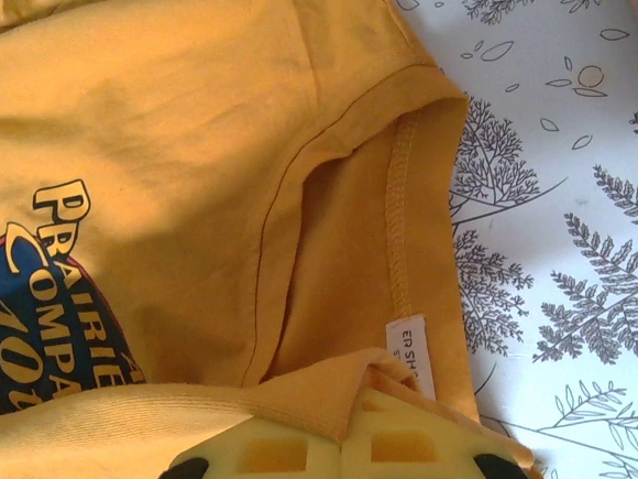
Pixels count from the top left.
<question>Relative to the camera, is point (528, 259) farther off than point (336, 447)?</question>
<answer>yes</answer>
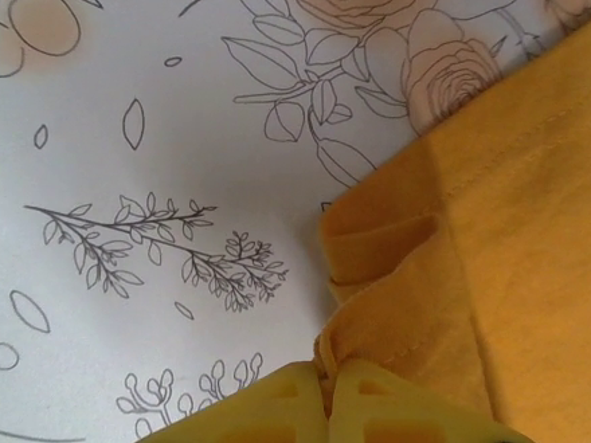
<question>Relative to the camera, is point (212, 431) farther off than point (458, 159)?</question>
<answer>no</answer>
